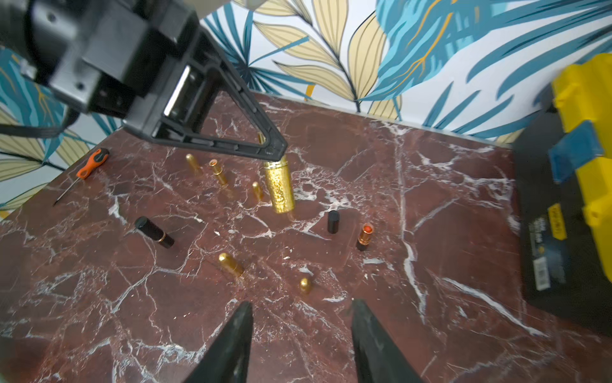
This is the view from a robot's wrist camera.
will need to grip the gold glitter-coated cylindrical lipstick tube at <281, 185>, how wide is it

about 0.018 m

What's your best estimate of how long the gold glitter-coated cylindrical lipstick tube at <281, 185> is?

about 0.040 m

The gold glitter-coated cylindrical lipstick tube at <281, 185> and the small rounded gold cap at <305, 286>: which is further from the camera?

the small rounded gold cap

